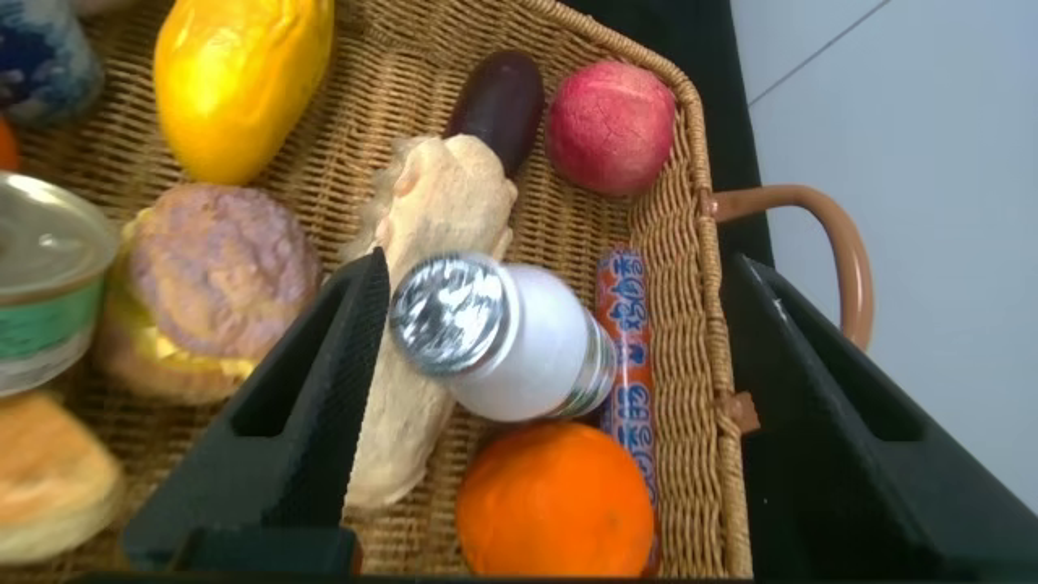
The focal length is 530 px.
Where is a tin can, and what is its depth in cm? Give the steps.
Position in the image: (59, 237)
Edge pixels: (59, 188), (59, 373)
Size in the image = 373 − 188 = 185 px
Actual size ≈ 5.5 cm
Distance = focal length × actual size / size in the image = 530 × 5.5 / 185 = 15.8 cm
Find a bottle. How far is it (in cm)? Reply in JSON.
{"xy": [495, 331], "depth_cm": 14.8}
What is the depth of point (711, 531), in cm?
23.0
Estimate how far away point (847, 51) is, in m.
0.387
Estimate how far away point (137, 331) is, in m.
0.163
